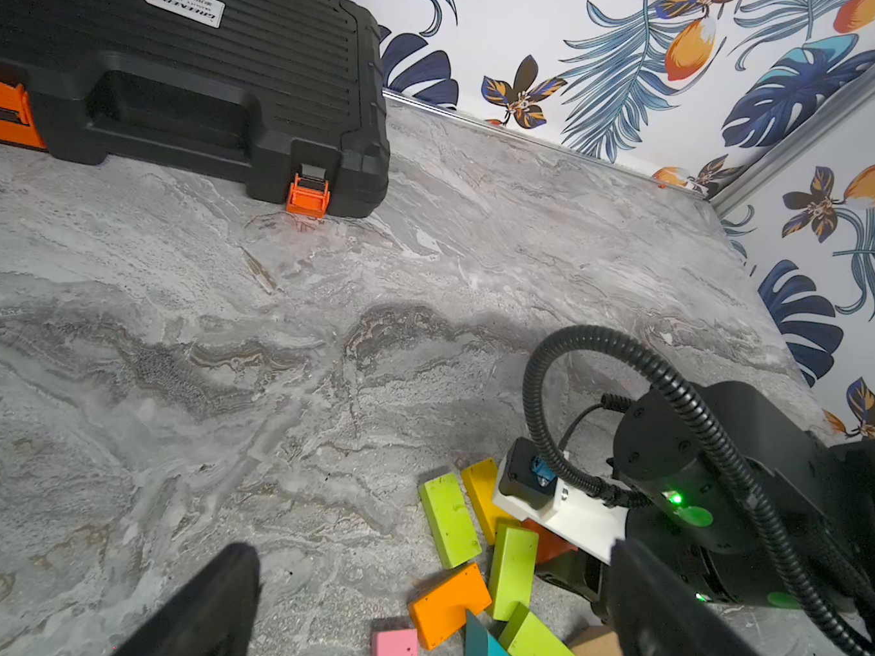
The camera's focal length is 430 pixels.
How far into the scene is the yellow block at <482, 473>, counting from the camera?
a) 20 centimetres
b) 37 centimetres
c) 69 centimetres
b)
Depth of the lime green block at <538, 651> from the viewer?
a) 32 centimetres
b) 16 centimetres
a)
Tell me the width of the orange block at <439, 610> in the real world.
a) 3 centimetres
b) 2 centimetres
a)
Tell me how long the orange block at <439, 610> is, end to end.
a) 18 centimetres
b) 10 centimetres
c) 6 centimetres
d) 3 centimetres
c)
